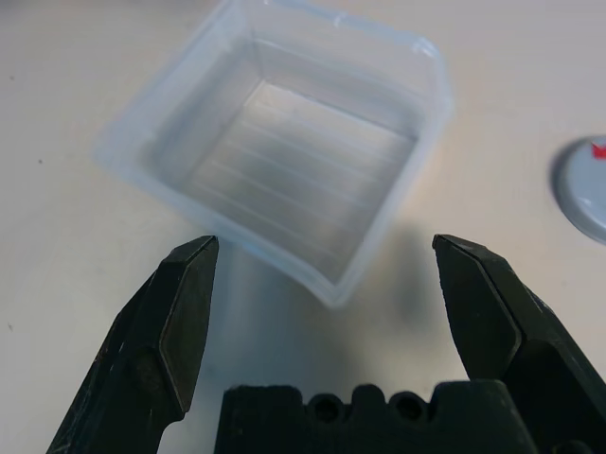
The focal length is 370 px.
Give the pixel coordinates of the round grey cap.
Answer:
[582,184]

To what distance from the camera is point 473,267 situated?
9.8cm

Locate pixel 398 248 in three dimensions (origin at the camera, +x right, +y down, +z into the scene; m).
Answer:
(0.044, 0.009, 0.163)

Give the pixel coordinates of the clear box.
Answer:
[285, 142]

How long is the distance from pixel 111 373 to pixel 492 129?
18.5 cm

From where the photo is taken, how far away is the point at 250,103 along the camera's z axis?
205 millimetres

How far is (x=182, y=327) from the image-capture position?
0.298 feet

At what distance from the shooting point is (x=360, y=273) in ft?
0.53

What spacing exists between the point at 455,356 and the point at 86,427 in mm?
127

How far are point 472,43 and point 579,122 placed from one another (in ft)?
0.23

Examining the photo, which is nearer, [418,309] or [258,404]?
[258,404]

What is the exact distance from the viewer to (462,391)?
2.42 inches

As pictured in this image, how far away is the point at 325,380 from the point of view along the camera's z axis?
5.70 inches

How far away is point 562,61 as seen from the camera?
189 millimetres

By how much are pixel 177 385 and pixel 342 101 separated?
16.0 cm

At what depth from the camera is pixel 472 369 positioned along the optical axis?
0.314 feet

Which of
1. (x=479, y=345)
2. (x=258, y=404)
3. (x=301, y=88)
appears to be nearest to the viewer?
(x=258, y=404)

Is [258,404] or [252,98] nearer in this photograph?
[258,404]

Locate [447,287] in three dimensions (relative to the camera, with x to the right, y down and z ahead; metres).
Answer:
(0.046, 0.018, 0.113)
